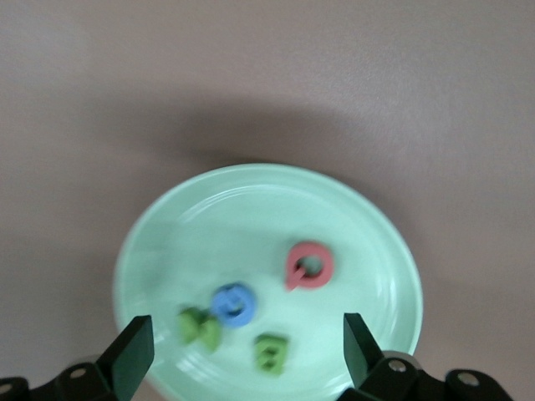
Looking at the wrist camera feed, what's the up/down separation between the plate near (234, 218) and the gripper's pointing line?
1) up 0.042 meters 2) down 0.042 meters
1) up 0.042 meters
How would you describe where the red letter is, relative to the fingers, on all three gripper axes?
1) left 0.039 meters, then up 0.010 meters, then forward 0.057 meters 2) right 0.039 meters, then up 0.010 meters, then forward 0.057 meters
2) right 0.039 meters, then up 0.010 meters, then forward 0.057 meters
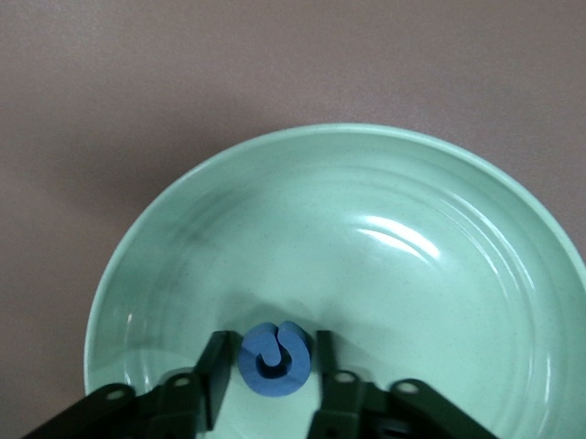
Looking at the wrist camera feed, what's the up/down separation between the mint plate near (385, 238) and the gripper's pointing line?
1) down 0.054 meters 2) up 0.054 meters
2) up 0.054 meters
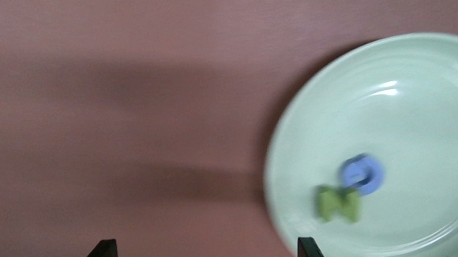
Looking at the wrist camera feed, what's the up/down separation between the mint green plate near (415, 99) and the gripper's pointing line?
1) up 0.076 meters 2) down 0.076 meters
1) up 0.076 meters
